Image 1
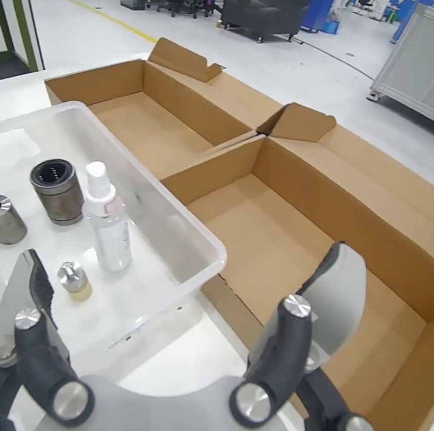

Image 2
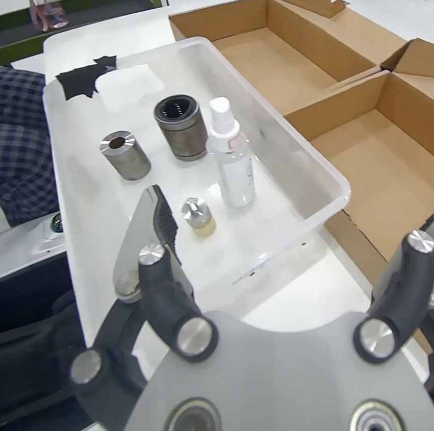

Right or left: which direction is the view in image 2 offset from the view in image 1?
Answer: Left.
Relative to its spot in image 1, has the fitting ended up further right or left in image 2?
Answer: Right.
